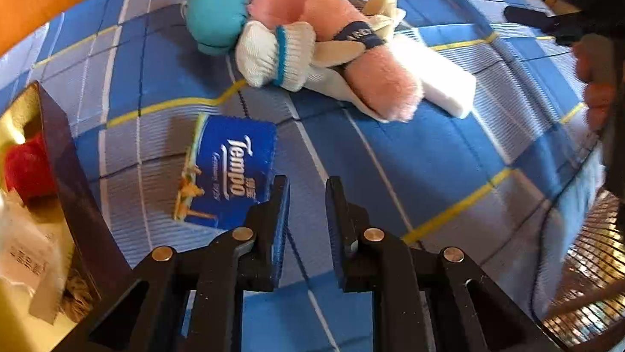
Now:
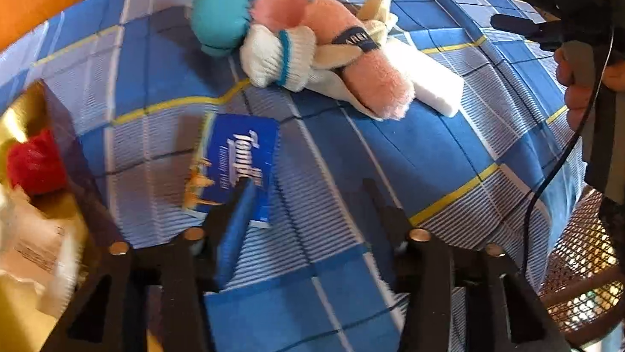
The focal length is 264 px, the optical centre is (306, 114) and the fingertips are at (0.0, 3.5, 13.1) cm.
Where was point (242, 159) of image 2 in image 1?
[235, 167]
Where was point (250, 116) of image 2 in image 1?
[246, 118]
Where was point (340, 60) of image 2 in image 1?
[342, 57]
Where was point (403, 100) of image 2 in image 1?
[410, 100]
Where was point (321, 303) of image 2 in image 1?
[318, 318]
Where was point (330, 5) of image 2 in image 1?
[332, 0]
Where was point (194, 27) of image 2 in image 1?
[189, 24]
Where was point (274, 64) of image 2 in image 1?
[269, 62]
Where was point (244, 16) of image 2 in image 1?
[241, 12]
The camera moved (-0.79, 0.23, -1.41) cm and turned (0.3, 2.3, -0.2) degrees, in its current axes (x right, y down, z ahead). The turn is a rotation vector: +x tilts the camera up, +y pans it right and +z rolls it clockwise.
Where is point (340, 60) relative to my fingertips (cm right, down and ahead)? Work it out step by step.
Match in image 1: (342, 57)
Lens distortion: small
Corrected for the turn = (342, 57) rotated by (-0.3, -2.3, 0.2) degrees = (331, 59)
Disparity in x = 331 − 340 = -9 px, too small to triangulate
Estimated depth ≈ 19.2 cm
Right of the camera = (x − centre x) × depth ÷ focal length = (340 − 306) × 19.2 ÷ 264 = 2.5 cm
Down from the camera = (y − centre y) × depth ÷ focal length = (60 − 114) × 19.2 ÷ 264 = -3.9 cm
From the fingertips = (right, down, depth) − fingertips = (2.5, -3.9, 19.2) − (0.0, 3.5, 13.1) = (2.5, -7.4, 6.1) cm
Between the fingers? no
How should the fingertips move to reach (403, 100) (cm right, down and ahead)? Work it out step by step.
Match in image 1: (410, 100)
Lens distortion: small
Corrected for the turn = (410, 100) rotated by (-0.3, -2.3, 0.2) degrees = (398, 102)
Disparity in x = 398 − 403 = -5 px, too small to triangulate
Estimated depth ≈ 19.7 cm
Right of the camera ≈ 7.6 cm
Down from the camera ≈ -1.1 cm
From the fingertips = (right, down, depth) − fingertips = (7.6, -1.1, 19.7) − (0.0, 3.5, 13.1) = (7.6, -4.6, 6.6) cm
Between the fingers? no
